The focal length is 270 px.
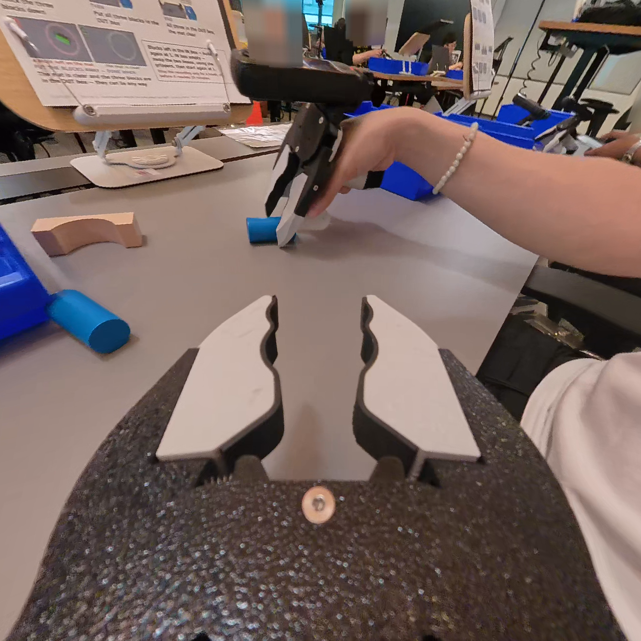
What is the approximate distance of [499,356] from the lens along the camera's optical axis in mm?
316

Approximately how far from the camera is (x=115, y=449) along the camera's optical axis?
0.062 m

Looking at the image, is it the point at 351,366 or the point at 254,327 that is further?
the point at 351,366

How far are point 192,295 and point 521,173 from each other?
344mm

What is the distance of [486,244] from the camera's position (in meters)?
0.408

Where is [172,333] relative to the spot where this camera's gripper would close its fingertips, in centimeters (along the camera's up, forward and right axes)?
(-2.2, 9.5, -13.1)

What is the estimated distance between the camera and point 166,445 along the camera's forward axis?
0.063m

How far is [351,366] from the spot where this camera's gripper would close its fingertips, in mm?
103

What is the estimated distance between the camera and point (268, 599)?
3.9 cm

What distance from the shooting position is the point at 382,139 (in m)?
0.281

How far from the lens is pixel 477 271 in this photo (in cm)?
35.2

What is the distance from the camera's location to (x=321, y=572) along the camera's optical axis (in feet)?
0.136

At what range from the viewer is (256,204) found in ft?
1.429

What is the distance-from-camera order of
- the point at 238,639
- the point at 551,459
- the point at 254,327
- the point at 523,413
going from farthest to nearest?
the point at 523,413
the point at 551,459
the point at 254,327
the point at 238,639

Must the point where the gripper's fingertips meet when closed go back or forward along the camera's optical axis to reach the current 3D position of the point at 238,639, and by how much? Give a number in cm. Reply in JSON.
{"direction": "back", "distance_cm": 10.7}

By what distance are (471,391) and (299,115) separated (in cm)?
33.6

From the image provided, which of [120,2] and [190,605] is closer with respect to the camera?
[190,605]

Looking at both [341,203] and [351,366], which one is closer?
[351,366]

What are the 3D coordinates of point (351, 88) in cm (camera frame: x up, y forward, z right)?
(21.4, 24.8, 2.8)

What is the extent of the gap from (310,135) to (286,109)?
4926mm

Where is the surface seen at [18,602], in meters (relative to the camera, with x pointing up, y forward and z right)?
(-0.128, 0.122, -0.137)

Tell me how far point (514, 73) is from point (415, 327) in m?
7.092

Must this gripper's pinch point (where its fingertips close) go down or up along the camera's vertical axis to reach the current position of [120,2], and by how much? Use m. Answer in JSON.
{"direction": "up", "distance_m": 0.401}

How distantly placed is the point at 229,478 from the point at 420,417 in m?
0.050

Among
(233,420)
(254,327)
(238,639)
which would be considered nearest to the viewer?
(238,639)

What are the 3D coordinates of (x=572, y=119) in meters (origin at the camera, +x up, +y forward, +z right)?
(0.737, 0.984, 0.921)

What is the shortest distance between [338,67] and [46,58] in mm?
350
